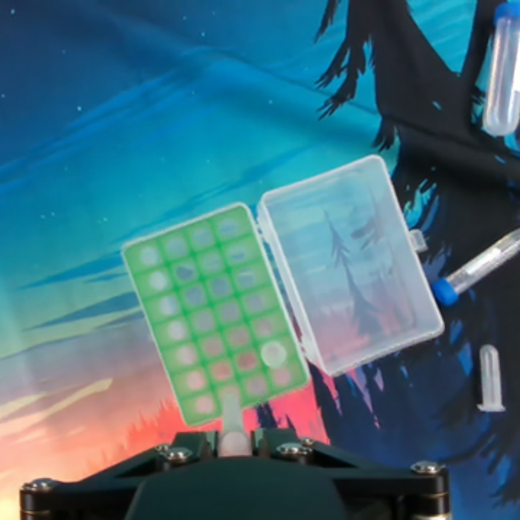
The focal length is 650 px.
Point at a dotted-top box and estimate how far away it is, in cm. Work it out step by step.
Location: (198, 266)
Opposite edges: (183, 226), (249, 405)
Size in pixels = √((249 - 183)² + (405 - 226)²) = 191 px
Physical size ≈ 12.2 cm
Distance = focal length × physical size / size in pixels = 650 × 12.2 / 191 = 41.5 cm
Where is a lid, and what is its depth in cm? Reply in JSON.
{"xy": [330, 218], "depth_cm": 54.8}
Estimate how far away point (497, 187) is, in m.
0.544
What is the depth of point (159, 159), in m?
0.546
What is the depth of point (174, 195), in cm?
54.7
